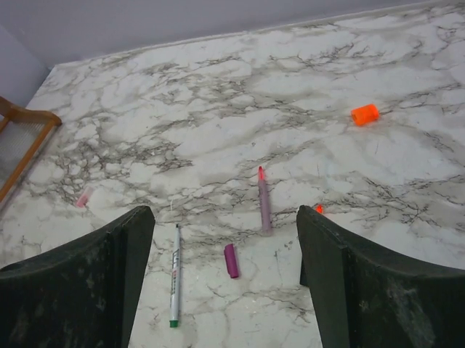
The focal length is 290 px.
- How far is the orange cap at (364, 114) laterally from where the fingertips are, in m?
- Roughly 0.192m right for the orange cap at (364, 114).
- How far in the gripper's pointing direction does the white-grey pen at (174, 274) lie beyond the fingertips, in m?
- About 0.064m, forward only.
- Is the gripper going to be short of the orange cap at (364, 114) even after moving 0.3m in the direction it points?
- No
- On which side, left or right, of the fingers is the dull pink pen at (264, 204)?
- Right, I think.
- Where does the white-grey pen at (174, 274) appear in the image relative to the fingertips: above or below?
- The white-grey pen at (174, 274) appears below the fingertips in the image.
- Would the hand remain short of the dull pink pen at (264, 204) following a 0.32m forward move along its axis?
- No
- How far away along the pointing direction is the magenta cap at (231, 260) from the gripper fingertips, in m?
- The magenta cap at (231, 260): 0.070m.
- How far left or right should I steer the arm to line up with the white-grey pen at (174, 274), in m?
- 0.074m left or so.
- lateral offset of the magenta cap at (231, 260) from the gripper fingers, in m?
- 0.002m right or so.
